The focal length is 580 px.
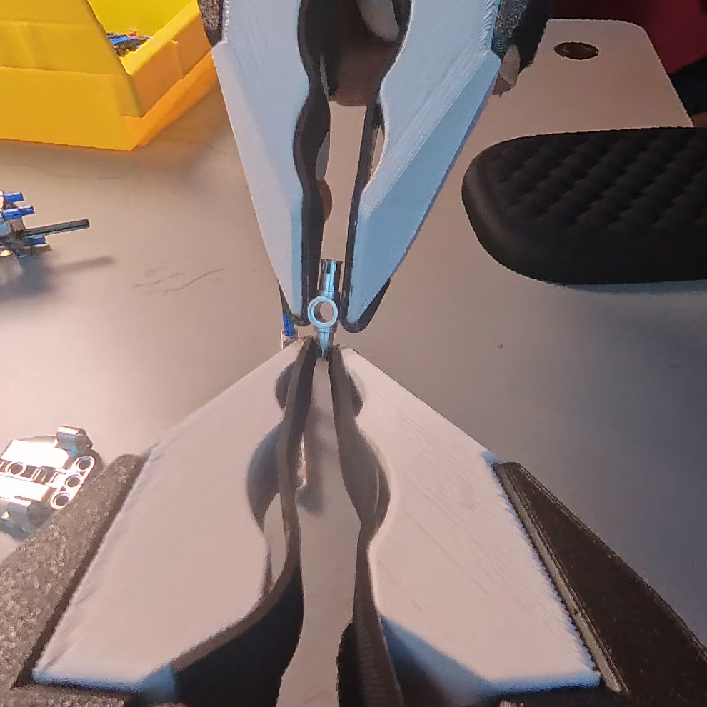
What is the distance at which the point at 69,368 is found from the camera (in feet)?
0.839

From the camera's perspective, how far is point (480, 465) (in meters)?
0.096

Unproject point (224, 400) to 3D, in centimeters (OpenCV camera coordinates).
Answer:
(-2.6, 1.0, 11.0)

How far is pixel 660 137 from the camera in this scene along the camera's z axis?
0.369 meters

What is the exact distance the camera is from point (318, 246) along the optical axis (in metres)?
0.142

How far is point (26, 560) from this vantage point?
74 millimetres

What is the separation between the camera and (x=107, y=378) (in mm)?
252

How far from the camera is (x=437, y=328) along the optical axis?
10.92 inches

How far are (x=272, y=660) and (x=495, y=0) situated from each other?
0.134m

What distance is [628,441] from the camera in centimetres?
23.1

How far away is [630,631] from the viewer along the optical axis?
0.223 ft

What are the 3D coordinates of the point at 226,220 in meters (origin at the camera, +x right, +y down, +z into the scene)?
(-0.076, -0.075, 0.341)

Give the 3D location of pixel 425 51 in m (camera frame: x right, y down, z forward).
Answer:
(0.014, -0.063, 0.132)
